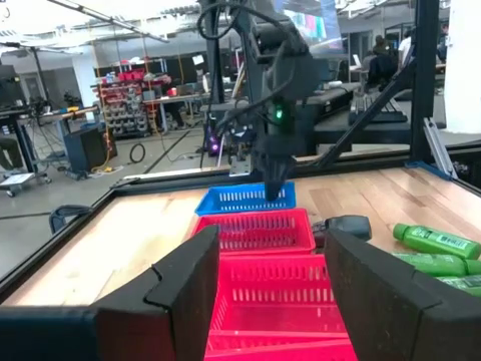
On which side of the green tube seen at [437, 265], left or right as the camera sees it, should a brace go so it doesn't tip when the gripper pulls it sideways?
Left
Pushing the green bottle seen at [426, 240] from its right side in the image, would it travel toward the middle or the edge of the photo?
The middle
